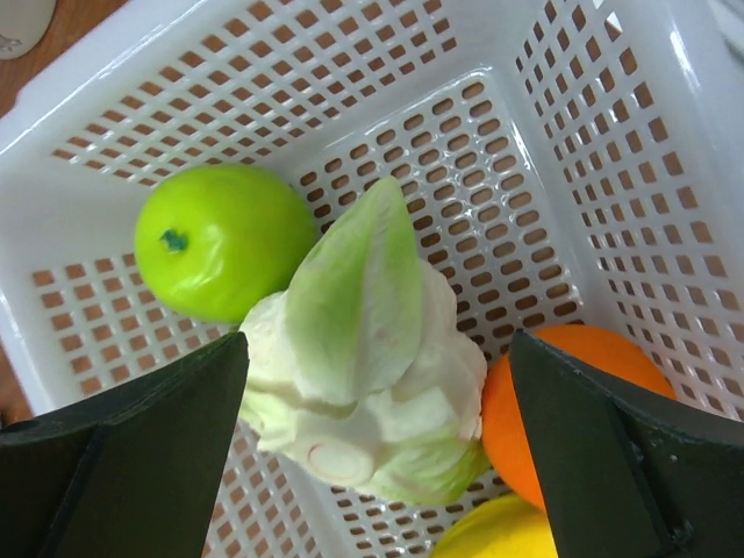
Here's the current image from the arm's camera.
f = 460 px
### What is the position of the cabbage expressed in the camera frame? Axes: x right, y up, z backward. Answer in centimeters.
(-1.1, 0.6, -15.8)

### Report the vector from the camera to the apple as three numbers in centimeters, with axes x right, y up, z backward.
(-6.5, 1.9, -18.6)

